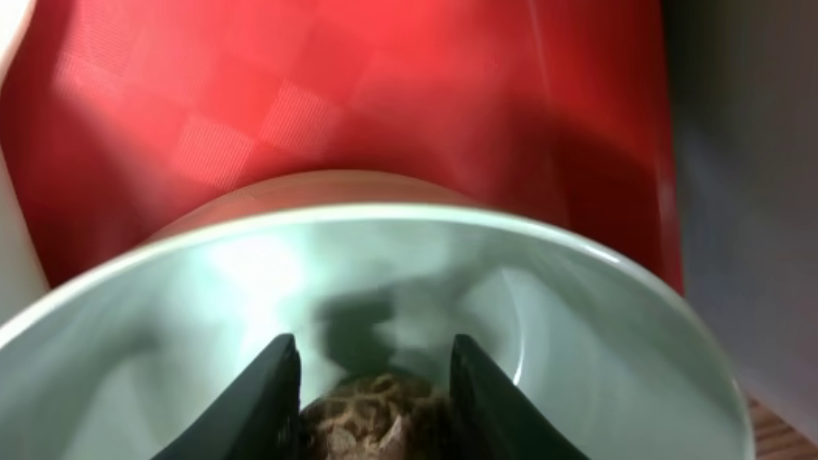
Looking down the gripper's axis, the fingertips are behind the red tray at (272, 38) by 1.9cm.
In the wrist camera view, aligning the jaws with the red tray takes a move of 1.8cm left and 5.6cm up.
